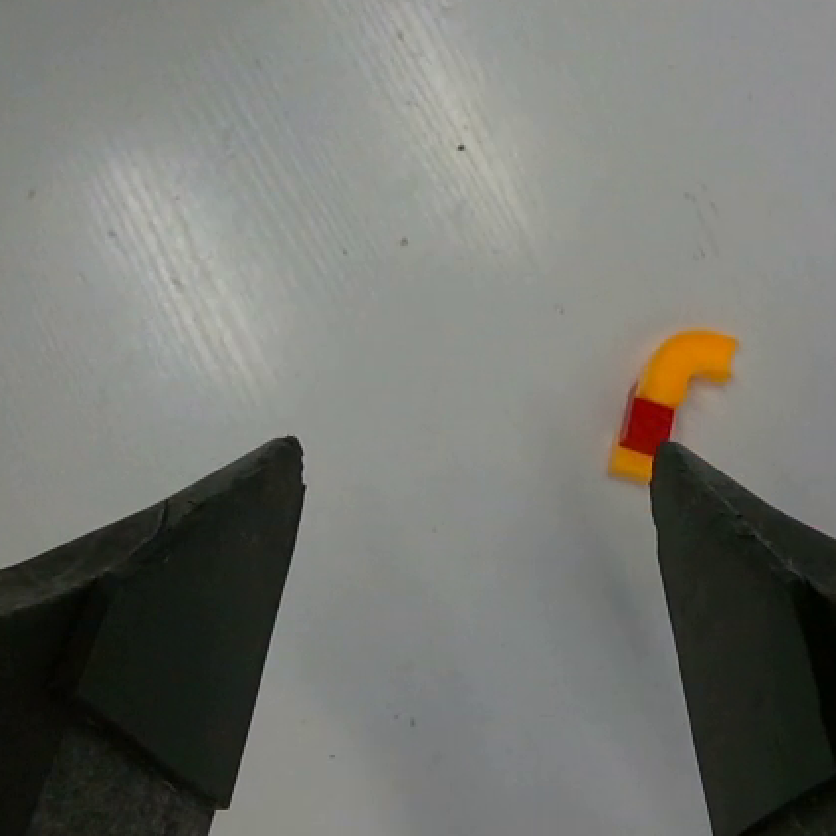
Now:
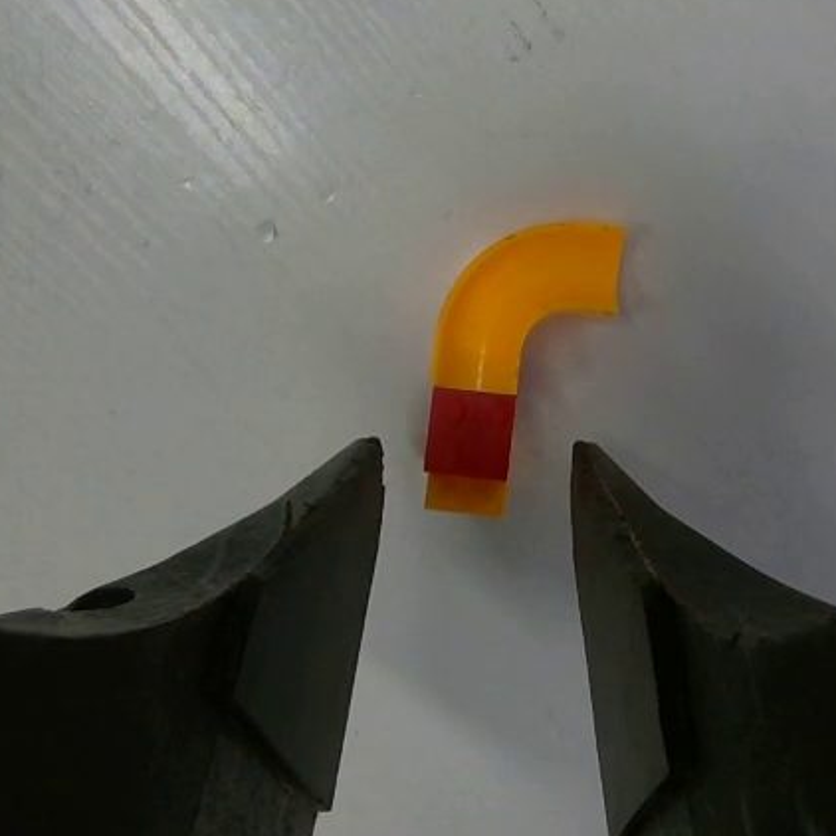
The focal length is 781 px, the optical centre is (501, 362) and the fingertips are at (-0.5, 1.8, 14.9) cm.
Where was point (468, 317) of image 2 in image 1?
[660, 366]
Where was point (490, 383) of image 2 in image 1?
[667, 399]
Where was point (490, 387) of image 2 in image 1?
[666, 402]
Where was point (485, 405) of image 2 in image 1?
[662, 411]
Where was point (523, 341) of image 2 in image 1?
[686, 383]
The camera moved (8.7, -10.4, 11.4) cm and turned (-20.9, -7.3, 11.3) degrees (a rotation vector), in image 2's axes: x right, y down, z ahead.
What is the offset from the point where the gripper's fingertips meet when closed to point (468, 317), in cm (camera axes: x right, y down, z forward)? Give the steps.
Same point in image 1: (660, 366)
Lens distortion: small
Corrected for the turn = (660, 366) rotated by (20.9, 7.3, -11.3) degrees = (751, 17)
Shift in y = 17 - 317 = -300 px
Pixels from centre = 17 - 362 = -345 px
Depth = (focal length · move down - pixels from centre · move ahead) / shift = (781 · (-10.4) - (-345) · 11.4) / (-300) = (-8122.4 - (-3933)) / (-300) = -4189.4 / (-300) = 14.0 cm
Right of the camera = (x - centre x) · depth / focal length = (468 - 501) · 14.0 / 781 = -0.6 cm
Down from the camera = (y - centre y) · depth / focal length = (317 - 362) · 14.0 / 781 = -0.8 cm
From the fingertips = (right, down, depth) - fingertips = (-0.6, -0.8, 14.0) - (-0.5, 1.8, 14.9) = (-0.1, -2.6, -0.9) cm
Is that point where the fingertips would close? no
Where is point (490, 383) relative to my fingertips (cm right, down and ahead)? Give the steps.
Same point in image 1: (667, 399)
Lens distortion: small
Corrected for the turn = (667, 399) rotated by (20.9, 7.3, -11.3) degrees = (763, 54)
Shift in y = 54 - 383 = -329 px
Pixels from centre = 54 - 362 = -308 px
Depth = (focal length · move down - pixels from centre · move ahead) / shift = (781 · (-10.4) - (-308) · 11.4) / (-329) = (-8122.4 - (-3511.2)) / (-329) = -4611.2 / (-329) = 14.0 cm
Right of the camera = (x - centre x) · depth / focal length = (490 - 501) · 14.0 / 781 = -0.2 cm
Down from the camera = (y - centre y) · depth / focal length = (383 - 362) · 14.0 / 781 = 0.4 cm
From the fingertips = (right, down, depth) - fingertips = (-0.2, 0.4, 14.0) - (-0.5, 1.8, 14.9) = (0.3, -1.4, -0.9) cm
Is that point where the fingertips would close? maybe
